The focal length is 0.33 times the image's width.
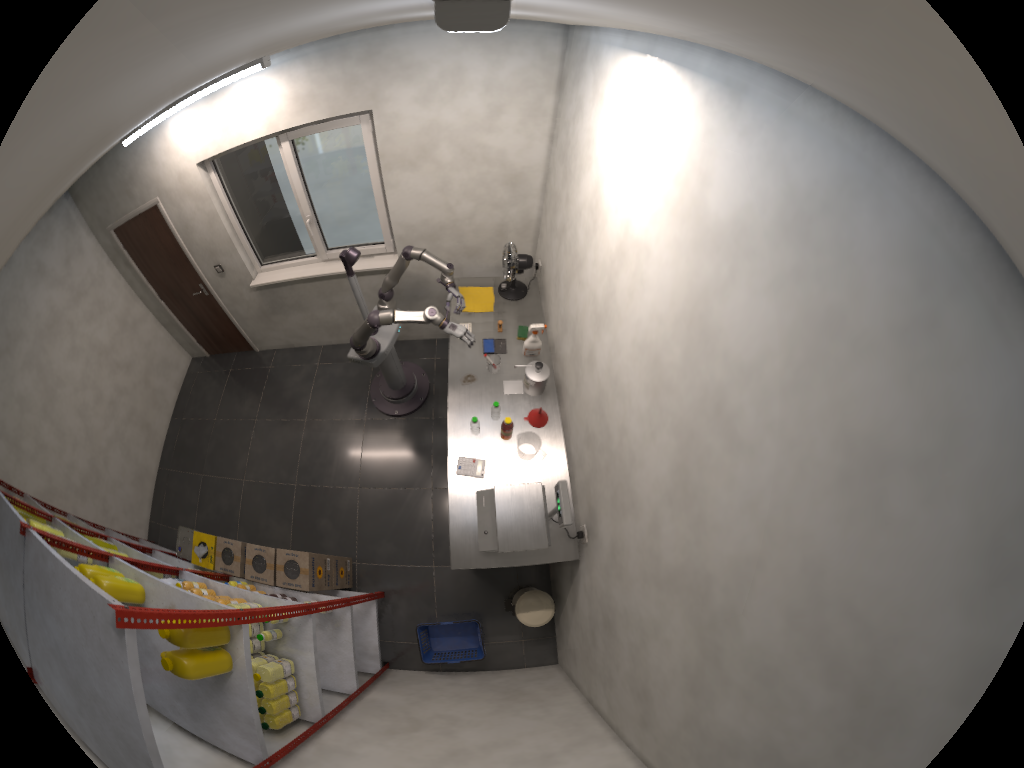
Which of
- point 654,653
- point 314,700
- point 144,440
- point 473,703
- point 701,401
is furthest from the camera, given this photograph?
point 144,440

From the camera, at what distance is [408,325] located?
2.994 m

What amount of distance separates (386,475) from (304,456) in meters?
0.795

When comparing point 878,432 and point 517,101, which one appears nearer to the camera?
point 878,432

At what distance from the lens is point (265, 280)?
2.209m

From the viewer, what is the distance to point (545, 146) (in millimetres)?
1666

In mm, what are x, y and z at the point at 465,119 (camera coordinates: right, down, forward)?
(-258, -1469, 1481)

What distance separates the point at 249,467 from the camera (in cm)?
238.1

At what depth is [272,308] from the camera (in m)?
2.531

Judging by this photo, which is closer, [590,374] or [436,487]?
[590,374]

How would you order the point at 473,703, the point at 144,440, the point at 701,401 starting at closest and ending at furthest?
1. the point at 701,401
2. the point at 473,703
3. the point at 144,440

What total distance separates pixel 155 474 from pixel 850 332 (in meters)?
4.762

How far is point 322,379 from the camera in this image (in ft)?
9.489

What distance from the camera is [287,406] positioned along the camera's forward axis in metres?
2.720

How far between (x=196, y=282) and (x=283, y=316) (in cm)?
98.3

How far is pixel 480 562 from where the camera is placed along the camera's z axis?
1.447 meters

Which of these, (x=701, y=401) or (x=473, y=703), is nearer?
(x=701, y=401)

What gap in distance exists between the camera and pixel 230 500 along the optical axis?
86.57 inches

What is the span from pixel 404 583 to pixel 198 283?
3133 millimetres

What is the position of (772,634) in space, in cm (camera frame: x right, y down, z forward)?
(42.7, 41.0, 33.0)

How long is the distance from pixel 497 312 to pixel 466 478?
110.9 cm

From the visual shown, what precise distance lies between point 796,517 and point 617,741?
1231mm

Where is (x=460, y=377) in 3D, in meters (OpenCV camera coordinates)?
(-0.297, -0.037, 1.946)
